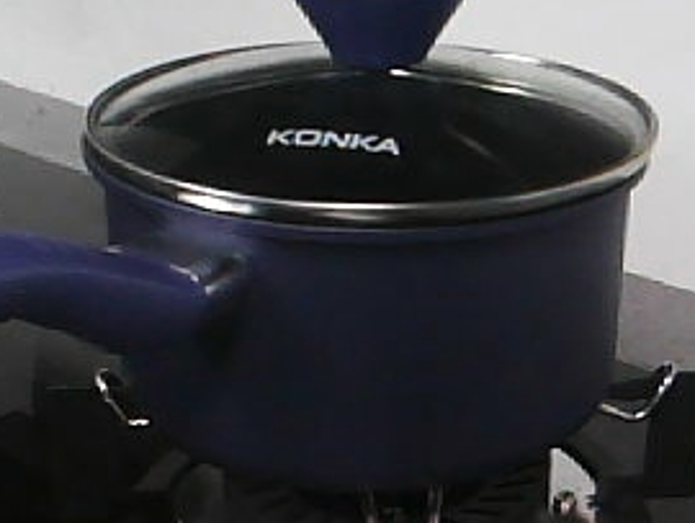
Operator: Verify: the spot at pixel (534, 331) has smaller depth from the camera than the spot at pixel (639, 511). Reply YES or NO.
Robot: YES
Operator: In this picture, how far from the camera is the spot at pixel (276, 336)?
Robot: roughly 12.9 in
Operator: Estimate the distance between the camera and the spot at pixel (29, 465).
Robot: roughly 19.2 in
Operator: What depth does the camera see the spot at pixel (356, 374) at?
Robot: roughly 13.0 in
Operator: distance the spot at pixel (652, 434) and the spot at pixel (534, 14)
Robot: roughly 11.7 in
